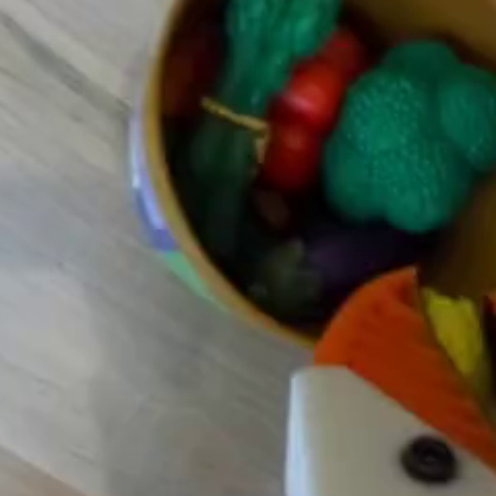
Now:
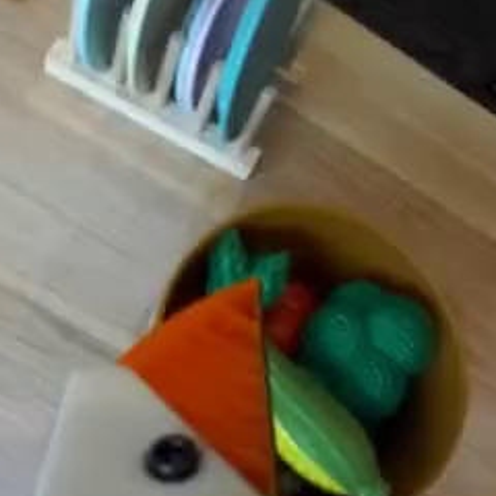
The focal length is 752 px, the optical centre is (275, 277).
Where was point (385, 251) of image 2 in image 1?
[472, 1]
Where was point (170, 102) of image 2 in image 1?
out of view
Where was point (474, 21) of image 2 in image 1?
out of view
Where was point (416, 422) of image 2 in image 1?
[465, 229]
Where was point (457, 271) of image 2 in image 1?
out of view
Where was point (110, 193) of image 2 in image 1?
out of view
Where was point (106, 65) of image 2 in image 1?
out of view
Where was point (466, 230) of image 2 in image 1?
out of view
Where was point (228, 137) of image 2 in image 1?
out of view
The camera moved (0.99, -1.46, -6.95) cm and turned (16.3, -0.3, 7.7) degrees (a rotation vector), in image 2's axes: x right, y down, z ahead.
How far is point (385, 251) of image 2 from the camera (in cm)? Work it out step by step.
Match in image 1: (472, 1)
Lens distortion: small
With the camera's turn undone = (472, 1) rotated by (-16.3, 0.3, -7.7) degrees = (441, 203)
Parallax in x = 441 - 385 = 56 px
Pixels from centre = 441 - 275 = 166 px
Depth = (focal length * move right - pixels from centre * move ahead) / parallax = (752 * 0.99 - 166 * (-6.95)) / 56 = (744.48 - (-1153.7)) / 56 = 1898.18 / 56 = 33.9 cm
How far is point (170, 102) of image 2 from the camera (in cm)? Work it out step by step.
Match in image 1: out of view, so can't triangulate
Estimated depth ~ 42.1 cm
